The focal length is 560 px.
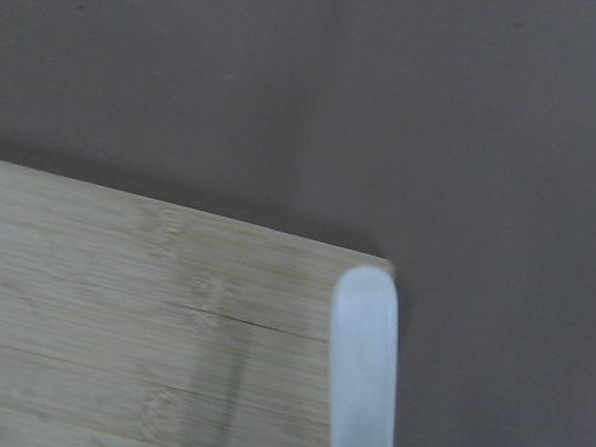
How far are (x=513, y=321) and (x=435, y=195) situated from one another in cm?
5.9

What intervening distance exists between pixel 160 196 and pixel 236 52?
0.204 ft

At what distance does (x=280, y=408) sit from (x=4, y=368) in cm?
10.2

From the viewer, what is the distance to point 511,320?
220 millimetres

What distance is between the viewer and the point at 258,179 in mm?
218

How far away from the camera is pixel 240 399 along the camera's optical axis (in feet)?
0.68

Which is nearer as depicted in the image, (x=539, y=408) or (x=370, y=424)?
(x=370, y=424)

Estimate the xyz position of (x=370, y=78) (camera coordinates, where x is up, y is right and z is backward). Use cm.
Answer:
(5.6, 2.8, -21.4)

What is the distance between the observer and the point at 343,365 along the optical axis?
13.5 cm

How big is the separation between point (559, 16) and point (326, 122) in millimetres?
97

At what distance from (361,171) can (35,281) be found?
126 millimetres

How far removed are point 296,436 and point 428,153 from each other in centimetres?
11.8

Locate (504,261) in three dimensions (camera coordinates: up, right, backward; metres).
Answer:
(-0.015, 0.081, -0.218)

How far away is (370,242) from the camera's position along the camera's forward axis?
219 millimetres

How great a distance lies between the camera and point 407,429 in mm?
223

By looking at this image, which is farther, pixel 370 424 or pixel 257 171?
pixel 257 171

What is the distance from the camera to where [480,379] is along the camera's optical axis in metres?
0.22

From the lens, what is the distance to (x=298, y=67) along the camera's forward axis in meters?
0.21

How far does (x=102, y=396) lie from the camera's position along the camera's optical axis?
0.21 metres

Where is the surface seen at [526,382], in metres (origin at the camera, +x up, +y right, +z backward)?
(-0.064, 0.091, -0.222)
